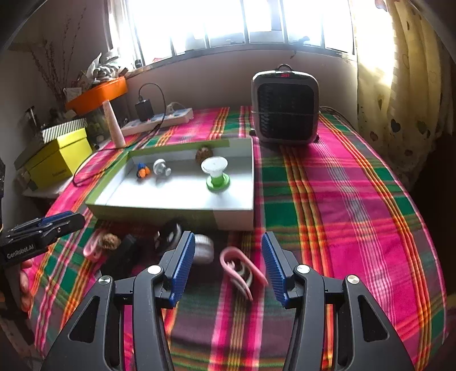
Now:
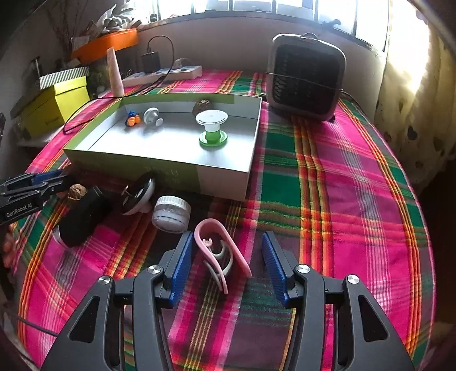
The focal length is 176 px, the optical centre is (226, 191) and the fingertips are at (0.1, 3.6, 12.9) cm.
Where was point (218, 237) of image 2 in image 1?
[238, 260]
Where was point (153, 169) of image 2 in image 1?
[176, 216]
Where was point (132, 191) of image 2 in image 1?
[161, 236]
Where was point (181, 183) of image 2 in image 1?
[200, 223]
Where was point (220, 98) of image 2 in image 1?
[217, 143]
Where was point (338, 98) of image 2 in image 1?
[318, 119]
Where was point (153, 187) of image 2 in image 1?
[180, 231]
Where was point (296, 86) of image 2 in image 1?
[280, 120]
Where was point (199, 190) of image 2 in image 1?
[217, 227]
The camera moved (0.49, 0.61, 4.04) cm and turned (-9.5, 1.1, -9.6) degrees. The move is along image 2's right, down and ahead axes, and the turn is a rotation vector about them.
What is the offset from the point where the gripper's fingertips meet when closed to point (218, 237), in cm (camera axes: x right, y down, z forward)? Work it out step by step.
Same point in image 1: (238, 260)
Lens distortion: small
Corrected for the turn = (238, 260) rotated by (9.5, -1.1, 9.6) degrees = (225, 229)
Parallax in y = 229 − 237 = -8 px, too small to triangulate
Estimated depth ≈ 11.9 cm
Right of the camera = (x − centre x) × depth ÷ focal length = (218 − 226) × 11.9 ÷ 176 = -0.5 cm
Down from the camera = (y − centre y) × depth ÷ focal length = (237 − 191) × 11.9 ÷ 176 = 3.1 cm
Offset = (right, down, depth) − fingertips = (-0.5, 3.1, 11.9) − (0.1, 3.6, 12.9) = (-0.6, -0.5, -1.0) cm
Between the fingers? yes
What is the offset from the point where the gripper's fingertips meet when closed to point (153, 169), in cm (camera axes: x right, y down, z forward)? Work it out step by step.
Same point in image 1: (176, 216)
Lens distortion: too large to triangulate
Estimated depth ≈ 13.7 cm
Right of the camera ≈ -6.1 cm
Down from the camera ≈ -1.8 cm
Offset = (right, down, depth) − fingertips = (-6.1, -1.8, 13.7) − (0.1, 3.6, 12.9) = (-6.2, -5.4, 0.8) cm
Between the fingers? no
